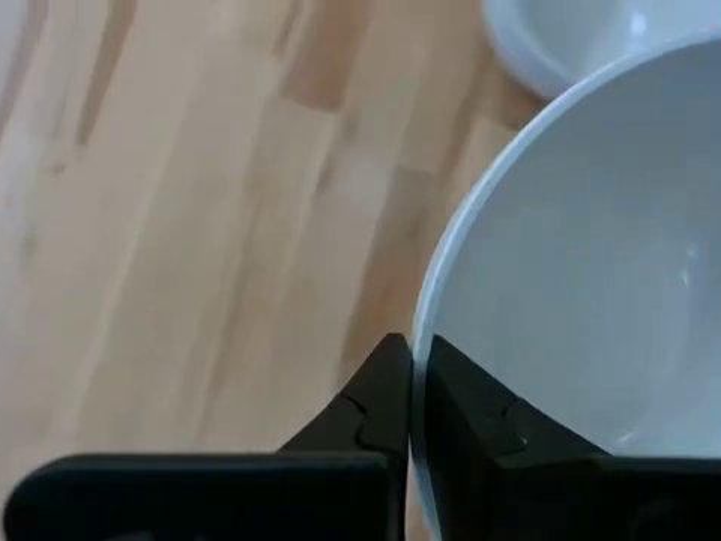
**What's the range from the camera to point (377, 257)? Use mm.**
310

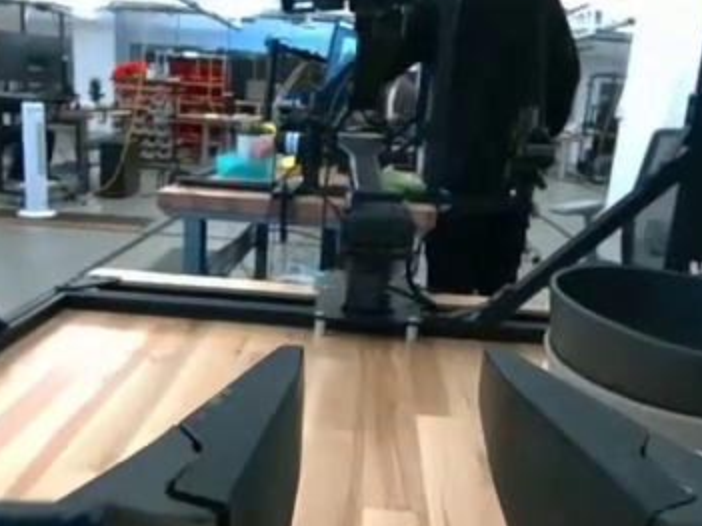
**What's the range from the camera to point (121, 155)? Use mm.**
5705

